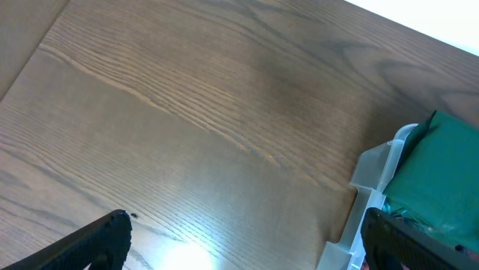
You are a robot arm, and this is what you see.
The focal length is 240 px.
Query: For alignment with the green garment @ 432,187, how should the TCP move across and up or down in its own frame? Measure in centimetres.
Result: Move the gripper 22.8 centimetres to the right and 10.8 centimetres down.
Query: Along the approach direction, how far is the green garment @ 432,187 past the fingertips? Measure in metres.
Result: Around 0.159 metres to go.
